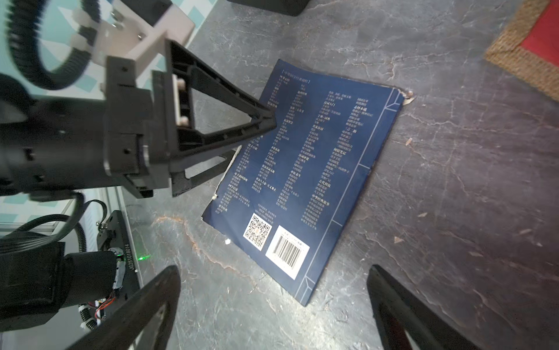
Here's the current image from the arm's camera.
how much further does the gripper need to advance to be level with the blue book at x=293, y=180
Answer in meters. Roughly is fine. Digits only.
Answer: 0.11
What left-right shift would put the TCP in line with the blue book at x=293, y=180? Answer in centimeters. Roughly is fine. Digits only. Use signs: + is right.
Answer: 2
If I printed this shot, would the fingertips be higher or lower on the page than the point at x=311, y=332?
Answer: higher
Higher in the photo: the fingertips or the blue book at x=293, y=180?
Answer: the blue book at x=293, y=180
